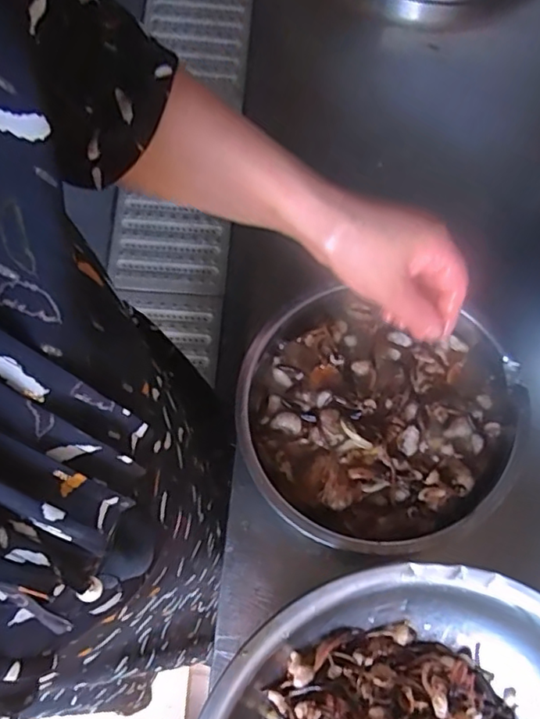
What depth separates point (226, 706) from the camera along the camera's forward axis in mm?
356

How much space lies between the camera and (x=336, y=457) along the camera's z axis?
48.6cm

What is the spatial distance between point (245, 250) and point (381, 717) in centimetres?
124.5

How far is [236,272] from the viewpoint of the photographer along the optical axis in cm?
152.1

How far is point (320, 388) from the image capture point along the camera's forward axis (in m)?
0.517

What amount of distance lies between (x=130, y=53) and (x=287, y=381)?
0.258 meters

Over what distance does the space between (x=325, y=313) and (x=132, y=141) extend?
226 millimetres

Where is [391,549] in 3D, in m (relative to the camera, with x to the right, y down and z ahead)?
(0.098, 0.155, 0.427)

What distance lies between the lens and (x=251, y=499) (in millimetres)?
517

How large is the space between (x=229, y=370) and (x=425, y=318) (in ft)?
3.463

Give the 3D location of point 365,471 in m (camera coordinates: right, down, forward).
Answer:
(0.083, 0.101, 0.473)

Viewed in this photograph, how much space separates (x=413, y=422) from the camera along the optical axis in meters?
0.494

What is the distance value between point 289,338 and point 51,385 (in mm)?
347

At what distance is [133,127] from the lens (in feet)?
1.220

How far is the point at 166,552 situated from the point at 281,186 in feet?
0.828

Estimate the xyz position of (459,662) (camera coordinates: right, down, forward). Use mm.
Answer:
(163, 261, 435)

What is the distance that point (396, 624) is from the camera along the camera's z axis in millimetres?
454

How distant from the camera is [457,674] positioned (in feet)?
1.407
